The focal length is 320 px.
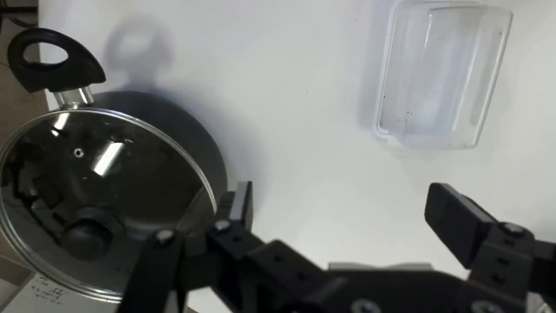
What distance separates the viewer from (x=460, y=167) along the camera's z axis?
0.43 m

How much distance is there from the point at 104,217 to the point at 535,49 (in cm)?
52.3

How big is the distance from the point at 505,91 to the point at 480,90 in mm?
32

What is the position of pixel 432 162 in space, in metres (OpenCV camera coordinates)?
(0.207, 0.006, 0.431)

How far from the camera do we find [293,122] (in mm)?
417

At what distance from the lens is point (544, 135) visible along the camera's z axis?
41.0 cm

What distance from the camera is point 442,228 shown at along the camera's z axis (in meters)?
0.15

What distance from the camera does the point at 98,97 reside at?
1.174 ft

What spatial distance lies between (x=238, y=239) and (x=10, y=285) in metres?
2.13

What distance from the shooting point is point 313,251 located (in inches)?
19.94

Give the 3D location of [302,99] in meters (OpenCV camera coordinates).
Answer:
(0.029, -0.074, 0.404)

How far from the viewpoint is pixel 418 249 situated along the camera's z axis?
49.1cm

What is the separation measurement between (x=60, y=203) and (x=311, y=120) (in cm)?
33.4

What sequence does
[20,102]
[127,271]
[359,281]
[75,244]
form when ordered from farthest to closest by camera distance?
[20,102] > [127,271] > [75,244] > [359,281]

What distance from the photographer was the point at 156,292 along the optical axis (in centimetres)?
8.4

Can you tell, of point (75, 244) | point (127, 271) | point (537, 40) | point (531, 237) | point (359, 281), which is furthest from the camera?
point (127, 271)

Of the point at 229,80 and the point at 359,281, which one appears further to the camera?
the point at 229,80

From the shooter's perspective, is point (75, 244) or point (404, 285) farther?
point (75, 244)

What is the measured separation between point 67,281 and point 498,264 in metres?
0.48

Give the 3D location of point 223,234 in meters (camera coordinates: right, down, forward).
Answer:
(-0.020, 0.027, 0.111)

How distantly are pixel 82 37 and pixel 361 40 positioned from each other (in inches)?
13.17

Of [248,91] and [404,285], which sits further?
[248,91]

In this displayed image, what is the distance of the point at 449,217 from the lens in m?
0.14
